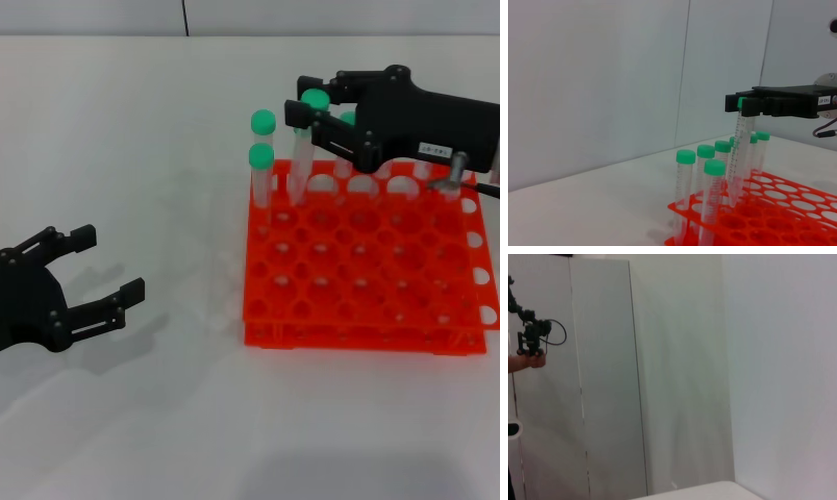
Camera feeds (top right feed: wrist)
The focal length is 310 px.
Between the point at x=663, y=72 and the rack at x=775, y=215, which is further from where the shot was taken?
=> That would be the point at x=663, y=72.
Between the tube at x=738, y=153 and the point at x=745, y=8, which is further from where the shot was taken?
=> That would be the point at x=745, y=8.
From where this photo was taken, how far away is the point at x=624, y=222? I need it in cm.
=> Looks like 40.8 cm.
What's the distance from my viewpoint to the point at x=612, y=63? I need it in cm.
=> Roughly 54.7 cm from the viewpoint.
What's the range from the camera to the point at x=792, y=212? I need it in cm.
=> Estimated at 37.1 cm.
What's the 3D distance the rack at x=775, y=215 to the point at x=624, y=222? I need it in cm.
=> Looks like 18.6 cm.
